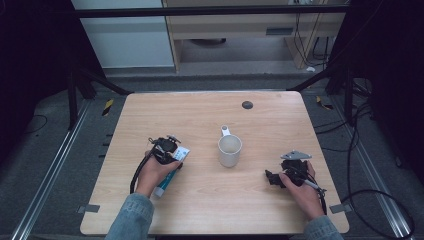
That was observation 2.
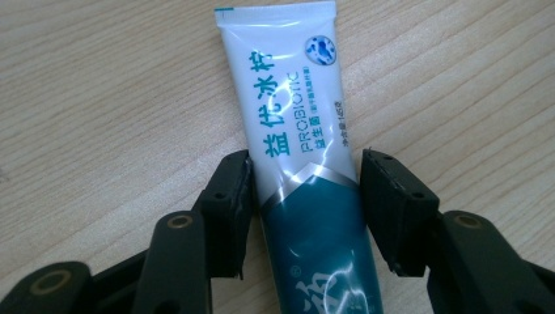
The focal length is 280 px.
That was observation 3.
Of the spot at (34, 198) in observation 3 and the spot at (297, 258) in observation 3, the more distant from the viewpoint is the spot at (34, 198) in observation 3.
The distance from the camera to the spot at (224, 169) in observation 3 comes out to 0.08 meters.
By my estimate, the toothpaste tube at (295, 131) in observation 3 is 0.10 meters from the camera.
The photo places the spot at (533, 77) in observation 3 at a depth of 0.11 meters.
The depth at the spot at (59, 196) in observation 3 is 0.11 meters.
